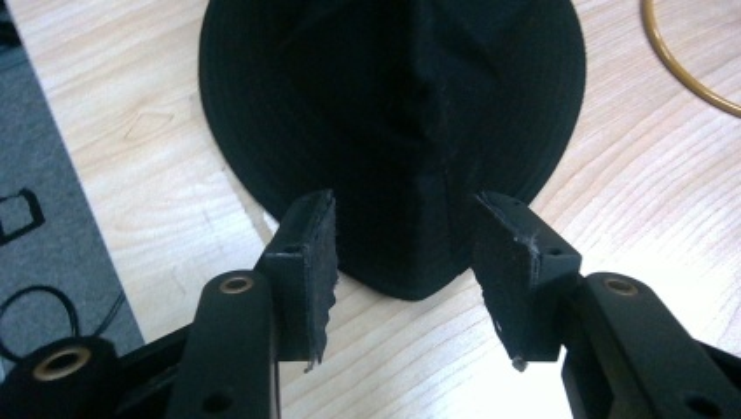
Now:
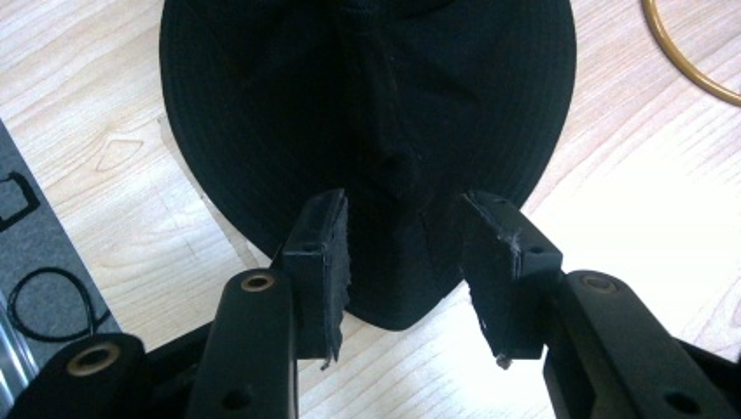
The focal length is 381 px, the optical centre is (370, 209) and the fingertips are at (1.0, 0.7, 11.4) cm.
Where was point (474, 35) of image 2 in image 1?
[497, 11]
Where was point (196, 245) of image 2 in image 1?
[212, 214]
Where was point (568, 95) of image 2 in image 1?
[580, 96]
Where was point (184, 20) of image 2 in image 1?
[226, 13]
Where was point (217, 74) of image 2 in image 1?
[252, 58]
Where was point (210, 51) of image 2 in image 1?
[248, 39]
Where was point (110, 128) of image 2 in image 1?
[144, 102]
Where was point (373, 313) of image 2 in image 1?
[389, 283]
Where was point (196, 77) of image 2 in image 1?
[232, 60]
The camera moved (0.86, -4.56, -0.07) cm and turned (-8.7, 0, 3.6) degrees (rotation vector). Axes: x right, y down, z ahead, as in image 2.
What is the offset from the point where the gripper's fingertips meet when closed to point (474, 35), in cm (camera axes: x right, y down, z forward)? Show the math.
Same point in image 1: (497, 11)
Lens distortion: small
Without the rotation = (497, 11) rotated by (8.7, 0, -3.6) degrees = (494, -78)
Disparity in y = -78 - 35 = -113 px
Pixels from centre = -78 - 209 = -287 px
Depth = (focal length · move down - pixels from centre · move ahead) / disparity = (381 · (-4.56) - (-287) · (-0.07)) / (-113) = (-1737.36 - 20.09) / (-113) = -1757.45 / (-113) = 15.6 cm
Right of the camera = (x - centre x) · depth / focal length = (474 - 370) · 15.6 / 381 = 4.3 cm
Down from the camera = (y - centre y) · depth / focal length = (35 - 209) · 15.6 / 381 = -7.1 cm
From the fingertips = (right, down, depth) - fingertips = (4.3, -7.1, 15.6) - (1.0, 0.7, 11.4) = (3.3, -7.8, 4.2) cm
If I closed now, would that point be between the fingertips? no
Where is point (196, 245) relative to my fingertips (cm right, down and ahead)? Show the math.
Same point in image 1: (212, 214)
Lens distortion: small
Without the rotation = (212, 214) rotated by (8.7, 0, -3.6) degrees = (210, 166)
Disparity in y = 166 - 245 = -79 px
Pixels from centre = 166 - 209 = -43 px
Depth = (focal length · move down - pixels from centre · move ahead) / disparity = (381 · (-4.56) - (-43) · (-0.07)) / (-79) = (-1737.36 - 3.01) / (-79) = -1740.37 / (-79) = 22.0 cm
Right of the camera = (x - centre x) · depth / focal length = (196 - 370) · 22.0 / 381 = -10.0 cm
Down from the camera = (y - centre y) · depth / focal length = (245 - 209) · 22.0 / 381 = 2.1 cm
From the fingertips = (right, down, depth) - fingertips = (-10.0, 2.1, 22.0) - (1.0, 0.7, 11.4) = (-11.0, 1.4, 10.6) cm
If I closed now, would that point be between the fingertips? no
